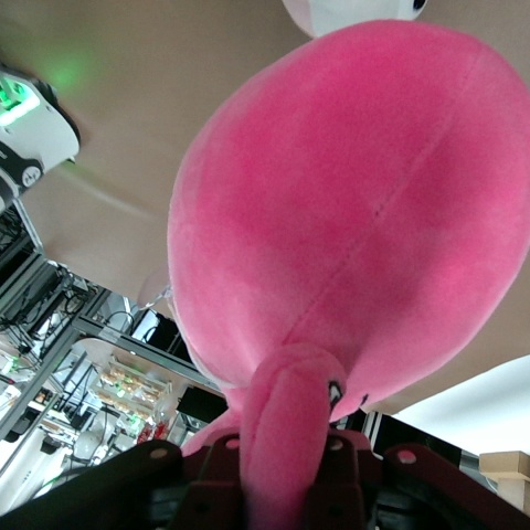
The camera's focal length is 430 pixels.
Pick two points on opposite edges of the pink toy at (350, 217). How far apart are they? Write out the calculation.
Real size ≈ 15.2 cm
Opposite edges: (208, 371), (499, 57)
Apparent size = sqrt((499 - 208)^2 + (371 - 57)^2) = 428 px
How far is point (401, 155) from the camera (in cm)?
13.7
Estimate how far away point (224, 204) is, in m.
0.135
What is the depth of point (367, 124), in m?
0.136
